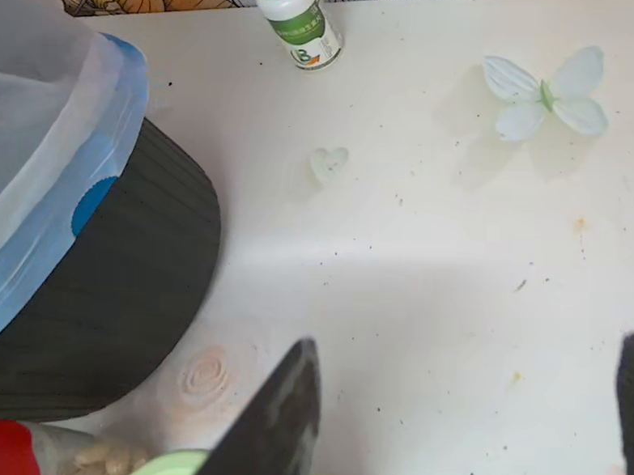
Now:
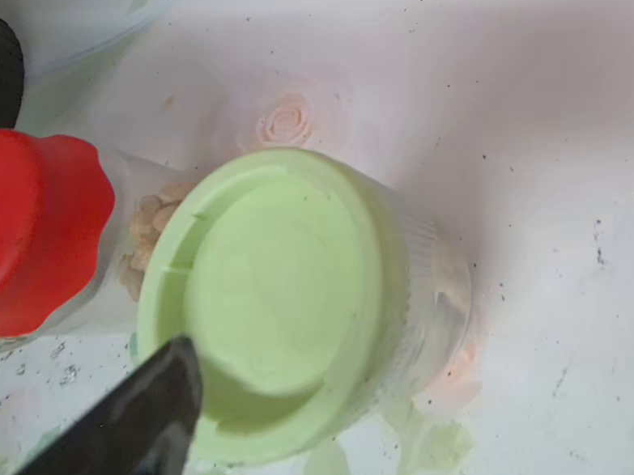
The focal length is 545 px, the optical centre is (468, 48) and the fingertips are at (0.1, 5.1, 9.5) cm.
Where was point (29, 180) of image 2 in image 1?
out of view
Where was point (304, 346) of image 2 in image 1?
out of view
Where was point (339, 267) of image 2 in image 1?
out of view
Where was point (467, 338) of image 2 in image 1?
out of view
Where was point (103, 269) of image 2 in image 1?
out of view
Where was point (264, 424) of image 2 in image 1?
out of view
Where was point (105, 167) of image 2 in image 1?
[35, 447]
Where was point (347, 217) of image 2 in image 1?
out of view
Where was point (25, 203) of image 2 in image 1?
out of view
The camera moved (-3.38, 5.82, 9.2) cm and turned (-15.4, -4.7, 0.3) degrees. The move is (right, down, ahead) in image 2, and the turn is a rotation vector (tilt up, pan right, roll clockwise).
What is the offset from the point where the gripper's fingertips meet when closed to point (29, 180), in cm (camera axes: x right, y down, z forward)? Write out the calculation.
Match in image 1: out of view, so can't triangulate
Depth by eye ≈ 19.6 cm
Right of the camera ≈ -15.8 cm
Down from the camera ≈ 4.4 cm
From the fingertips = (right, down, depth) - fingertips = (-15.8, 4.4, 19.6) - (0.1, 5.1, 9.5) = (-15.9, -0.7, 10.1) cm
Between the fingers? no
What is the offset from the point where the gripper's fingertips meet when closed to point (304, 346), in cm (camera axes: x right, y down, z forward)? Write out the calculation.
Match in image 1: out of view, so can't triangulate
Depth by eye ≈ 15.2 cm
Right of the camera ≈ -4.6 cm
Down from the camera ≈ 7.8 cm
From the fingertips = (right, down, depth) - fingertips = (-4.6, 7.8, 15.2) - (0.1, 5.1, 9.5) = (-4.7, 2.7, 5.7) cm
Between the fingers? no
